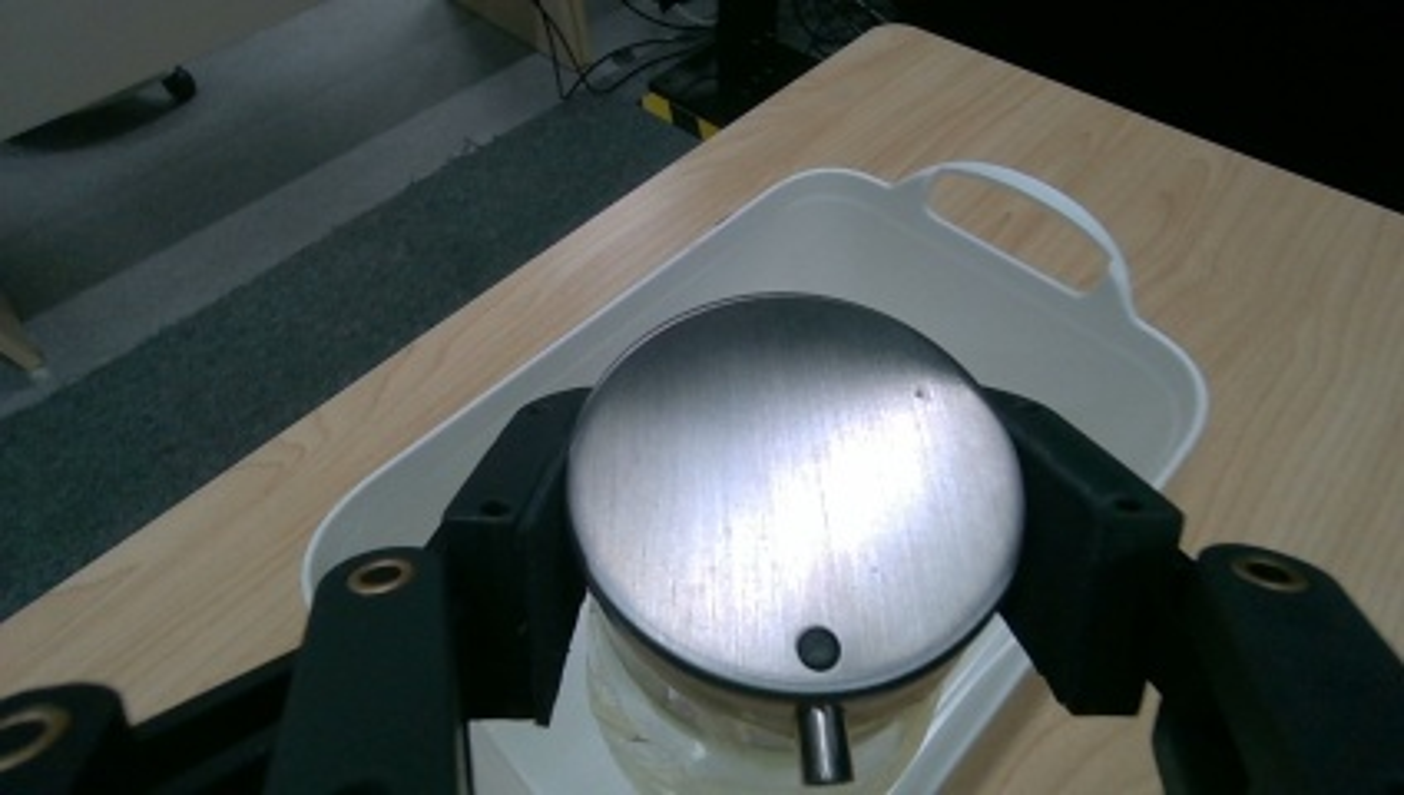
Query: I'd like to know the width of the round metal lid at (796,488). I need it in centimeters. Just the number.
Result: 4.8
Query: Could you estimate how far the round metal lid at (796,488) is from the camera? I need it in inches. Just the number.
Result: 3.0
